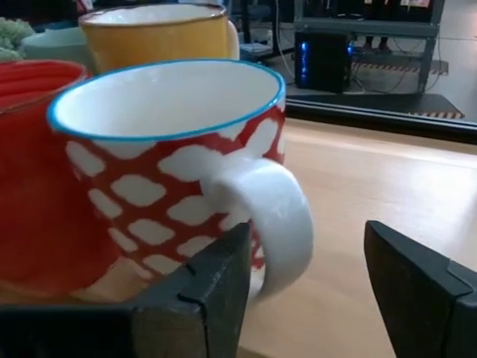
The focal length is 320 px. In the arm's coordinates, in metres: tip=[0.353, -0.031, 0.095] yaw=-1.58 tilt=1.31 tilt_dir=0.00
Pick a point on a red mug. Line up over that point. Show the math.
Red mug: pixel (33, 240)
Going straight down, the gripper lands at: (311, 345)
Error right in the image: about -0.119 m
Error up in the image: about 0.020 m
Image right, in the arm's axes = (cos(yaw), sin(yaw)) = (cos(-1.58), sin(-1.58)) = (-0.009, -1.000)
Image up, in the arm's axes = (-sin(yaw), cos(yaw)) = (1.000, -0.009)
Move = error right * image right + error up * image up = -0.119 * (-0.009, -1.000) + 0.020 * (1.000, -0.009) = (0.021, 0.119) m
Goal = tip + move = (0.353, -0.031) + (0.021, 0.119) = (0.374, 0.088) m
Distance to move = sqrt(0.021^2 + 0.119^2) = 0.121 m
Lined up already (within 0.02 m)? 0.121 >= 0.02, so no
